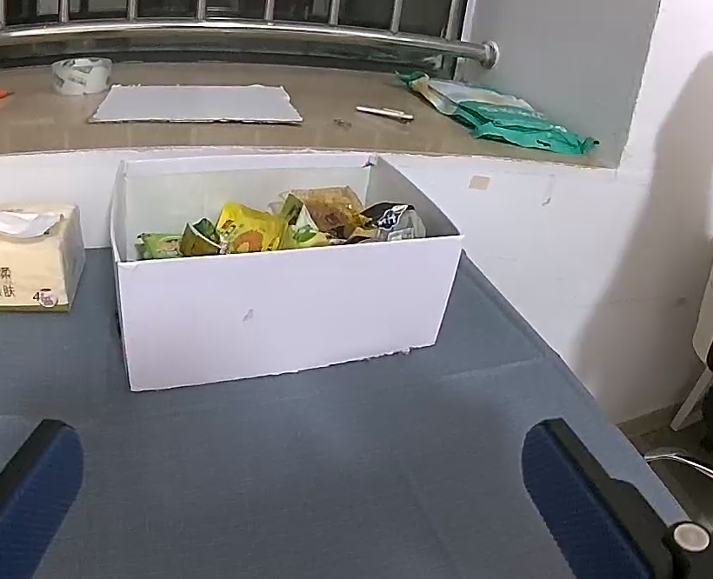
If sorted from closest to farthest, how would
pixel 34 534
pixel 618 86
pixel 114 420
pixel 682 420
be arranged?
pixel 34 534, pixel 114 420, pixel 618 86, pixel 682 420

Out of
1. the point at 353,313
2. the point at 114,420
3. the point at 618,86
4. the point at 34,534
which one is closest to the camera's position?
the point at 34,534

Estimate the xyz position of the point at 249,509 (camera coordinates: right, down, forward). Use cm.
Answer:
(-6.7, 14.4, 32.4)

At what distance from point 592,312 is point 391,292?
0.67 m

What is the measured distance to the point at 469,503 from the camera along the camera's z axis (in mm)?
356

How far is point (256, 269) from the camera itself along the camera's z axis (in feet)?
1.22

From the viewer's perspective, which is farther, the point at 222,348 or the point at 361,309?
the point at 361,309

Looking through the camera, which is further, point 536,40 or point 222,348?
point 536,40

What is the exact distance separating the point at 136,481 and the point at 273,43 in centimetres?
94.3

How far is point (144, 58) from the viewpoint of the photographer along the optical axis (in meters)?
0.94

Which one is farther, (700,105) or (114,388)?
(700,105)

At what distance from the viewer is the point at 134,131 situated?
1.851 ft

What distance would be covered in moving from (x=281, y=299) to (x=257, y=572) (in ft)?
0.65

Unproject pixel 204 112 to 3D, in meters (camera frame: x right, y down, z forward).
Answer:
(-0.194, -0.229, 0.647)

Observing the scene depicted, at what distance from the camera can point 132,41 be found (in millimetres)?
915

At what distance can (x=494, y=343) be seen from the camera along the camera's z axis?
1.729 feet

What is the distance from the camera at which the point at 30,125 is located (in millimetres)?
547

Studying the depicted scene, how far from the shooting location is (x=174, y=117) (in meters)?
0.61

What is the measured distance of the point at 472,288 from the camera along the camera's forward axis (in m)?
0.61

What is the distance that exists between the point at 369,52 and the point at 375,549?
1044 millimetres

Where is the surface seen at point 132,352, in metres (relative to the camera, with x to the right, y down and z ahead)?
(-0.164, 0.048, 0.369)

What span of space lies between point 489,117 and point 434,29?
46.0cm

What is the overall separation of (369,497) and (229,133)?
43.6 centimetres
